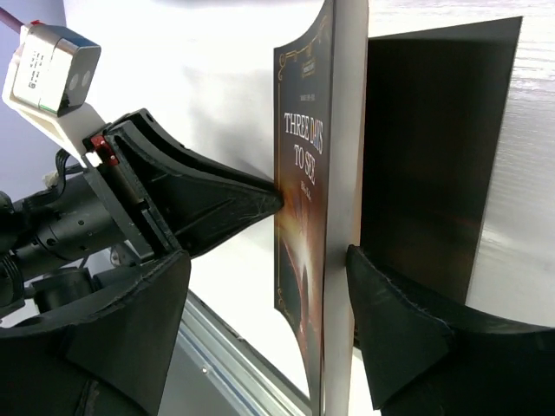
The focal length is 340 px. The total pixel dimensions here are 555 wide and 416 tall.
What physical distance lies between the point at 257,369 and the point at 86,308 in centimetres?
30.9

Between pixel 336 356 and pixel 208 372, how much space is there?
1.096 feet

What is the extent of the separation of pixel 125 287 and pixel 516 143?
167 mm

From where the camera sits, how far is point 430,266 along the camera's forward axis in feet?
0.633

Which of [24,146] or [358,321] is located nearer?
[358,321]

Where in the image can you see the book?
(316,217)

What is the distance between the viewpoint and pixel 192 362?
471 mm

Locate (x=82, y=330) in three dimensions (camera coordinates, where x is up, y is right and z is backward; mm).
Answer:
(-25, -40, -70)

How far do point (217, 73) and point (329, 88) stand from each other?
0.200 metres

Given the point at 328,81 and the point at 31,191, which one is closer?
the point at 328,81

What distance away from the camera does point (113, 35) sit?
452 millimetres

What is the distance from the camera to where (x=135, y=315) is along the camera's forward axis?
0.310 ft

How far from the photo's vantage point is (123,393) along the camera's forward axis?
8.7cm

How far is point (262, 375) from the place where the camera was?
1.150ft

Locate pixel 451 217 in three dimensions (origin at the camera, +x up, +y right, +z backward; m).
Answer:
(-0.004, 0.090, -0.178)

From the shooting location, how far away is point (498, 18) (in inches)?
5.73

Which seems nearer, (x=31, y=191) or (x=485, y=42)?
(x=485, y=42)

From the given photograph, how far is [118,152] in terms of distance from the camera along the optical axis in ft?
0.664
